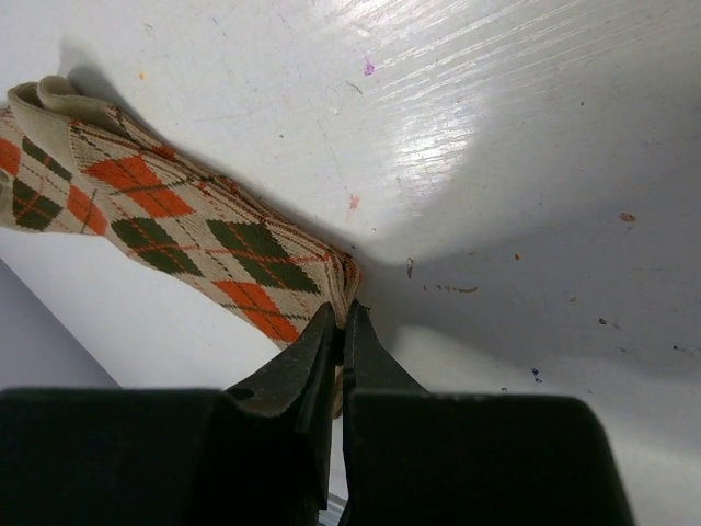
- Looking at this photo, what's the depth of point (664, 408)? I need it in cm. A rough figure will do. Tell me briefly.
- That's 12 cm.
- Between point (102, 109) and point (210, 18), how far is it? I need it in cm. A rough figure will do. Tell me briefly.
- Roughly 8 cm in a straight line.
- Give me the direct distance from point (664, 408) to point (219, 48). I need it in cm. A rough figure will do. Tell me briefly.
- Roughly 16 cm.
